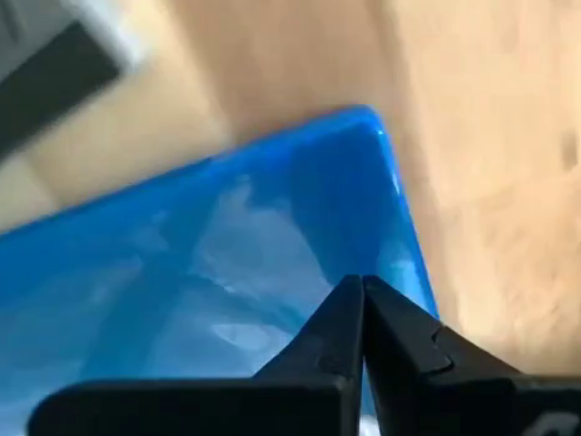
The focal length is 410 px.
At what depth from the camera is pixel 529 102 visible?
9.8 cm

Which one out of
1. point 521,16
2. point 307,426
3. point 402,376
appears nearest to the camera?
point 307,426

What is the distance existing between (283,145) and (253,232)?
1.09 inches

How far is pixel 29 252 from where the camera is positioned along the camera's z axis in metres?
0.122

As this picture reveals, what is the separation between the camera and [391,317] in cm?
7.7

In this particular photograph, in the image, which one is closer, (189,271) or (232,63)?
(232,63)

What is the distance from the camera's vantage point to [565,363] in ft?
0.467

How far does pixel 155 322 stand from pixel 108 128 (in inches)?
2.51

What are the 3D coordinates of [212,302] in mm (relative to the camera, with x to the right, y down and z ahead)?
(-25, 27, 132)

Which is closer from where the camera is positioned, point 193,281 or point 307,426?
point 307,426

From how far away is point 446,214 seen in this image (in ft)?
0.373

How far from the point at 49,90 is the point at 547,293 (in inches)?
6.09

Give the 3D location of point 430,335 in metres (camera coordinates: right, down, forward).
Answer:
(0.024, 0.020, 0.068)

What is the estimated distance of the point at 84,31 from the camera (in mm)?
95

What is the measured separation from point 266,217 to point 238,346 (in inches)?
2.04

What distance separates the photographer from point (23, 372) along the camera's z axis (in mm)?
144

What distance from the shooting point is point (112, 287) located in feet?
0.421

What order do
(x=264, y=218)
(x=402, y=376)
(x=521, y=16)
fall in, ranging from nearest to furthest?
(x=402, y=376) < (x=521, y=16) < (x=264, y=218)

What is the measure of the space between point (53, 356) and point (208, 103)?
0.103 meters

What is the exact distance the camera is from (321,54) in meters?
0.095

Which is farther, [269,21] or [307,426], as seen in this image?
[269,21]

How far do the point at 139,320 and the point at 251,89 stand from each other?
8.3 centimetres

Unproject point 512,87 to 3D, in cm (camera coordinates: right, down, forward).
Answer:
(5.5, -3.3, 9.6)
